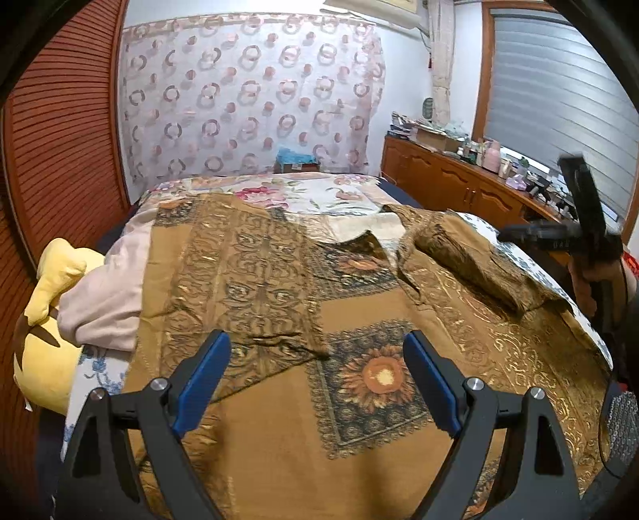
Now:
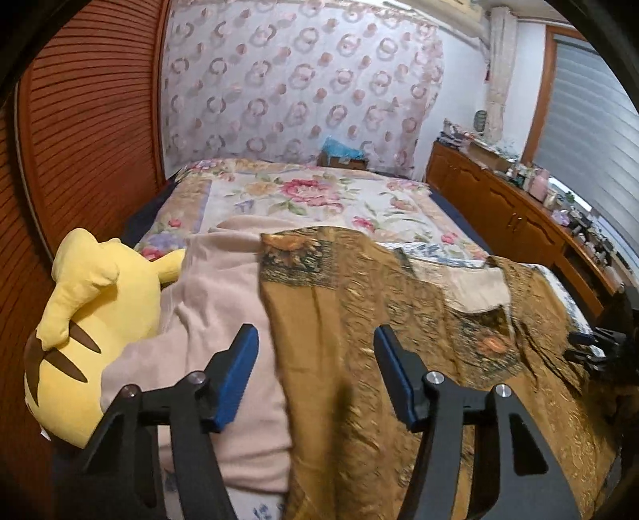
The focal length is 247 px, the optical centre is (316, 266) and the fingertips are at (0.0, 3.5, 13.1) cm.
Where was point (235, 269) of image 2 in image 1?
[142, 227]
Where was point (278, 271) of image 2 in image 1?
[161, 220]
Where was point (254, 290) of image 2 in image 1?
[149, 234]
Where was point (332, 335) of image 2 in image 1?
[180, 246]
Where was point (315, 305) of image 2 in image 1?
[176, 233]
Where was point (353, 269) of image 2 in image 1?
[211, 213]
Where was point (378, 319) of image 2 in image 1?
[226, 242]
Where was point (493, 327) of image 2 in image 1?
[367, 253]
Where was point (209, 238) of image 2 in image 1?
[136, 218]
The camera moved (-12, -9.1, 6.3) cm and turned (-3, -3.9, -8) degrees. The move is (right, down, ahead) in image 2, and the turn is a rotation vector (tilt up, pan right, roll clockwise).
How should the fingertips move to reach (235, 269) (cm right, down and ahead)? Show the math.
Match in image 1: (142, 227)
Lens distortion: too large to triangulate
Depth by eye ~ 19.0 cm
Right of the camera ~ -6.5 cm
Down from the camera ~ 0.3 cm
Offset = (right, down, depth) - fingertips = (-6.5, 0.3, 19.0) - (0.0, 3.5, 13.1) = (-6.5, -3.2, 5.9) cm
Would the fingertips close on that exact spot? no
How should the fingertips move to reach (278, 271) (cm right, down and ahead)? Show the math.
Match in image 1: (161, 220)
Lens distortion: too large to triangulate
Depth by eye ~ 18.0 cm
Right of the camera = (x - centre x) * depth / focal length = (278 - 316) * 18.0 / 247 = -2.8 cm
Down from the camera = (y - centre y) * depth / focal length = (271 - 266) * 18.0 / 247 = 0.4 cm
Offset = (right, down, depth) - fingertips = (-2.8, 0.4, 18.0) - (0.0, 3.5, 13.1) = (-2.8, -3.1, 4.9) cm
Would the fingertips close on that exact spot? no
